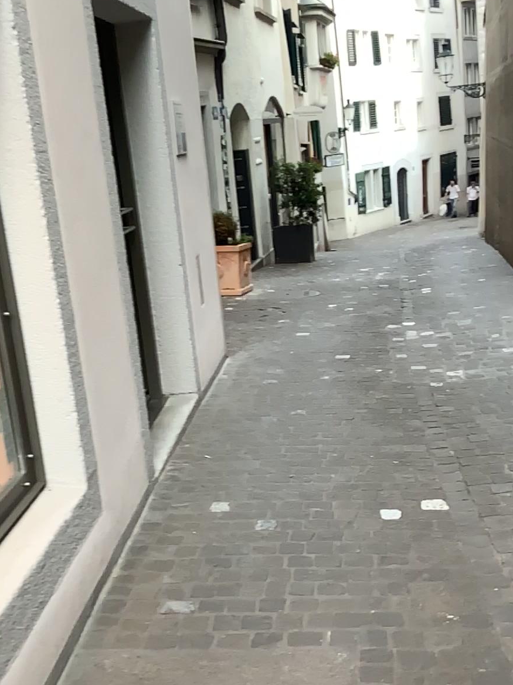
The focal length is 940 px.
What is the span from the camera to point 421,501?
3777 mm

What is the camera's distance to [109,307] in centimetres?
361

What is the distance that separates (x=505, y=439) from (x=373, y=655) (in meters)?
2.01

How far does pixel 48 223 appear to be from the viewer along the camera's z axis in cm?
299

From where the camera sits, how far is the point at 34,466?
3103 mm

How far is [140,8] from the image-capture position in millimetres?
4634

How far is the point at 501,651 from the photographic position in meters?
2.64

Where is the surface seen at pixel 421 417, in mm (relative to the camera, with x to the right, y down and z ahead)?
(860, 392, 4865)

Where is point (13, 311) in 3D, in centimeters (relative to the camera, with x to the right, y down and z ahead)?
(-77, -10, 297)

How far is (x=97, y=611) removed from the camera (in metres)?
3.03

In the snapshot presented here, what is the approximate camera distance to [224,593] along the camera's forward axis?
3092 mm

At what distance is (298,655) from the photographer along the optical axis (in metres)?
2.67

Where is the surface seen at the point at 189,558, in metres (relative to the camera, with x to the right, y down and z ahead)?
(-0.25, 0.79, 3.40)

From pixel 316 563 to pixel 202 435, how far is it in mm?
1711
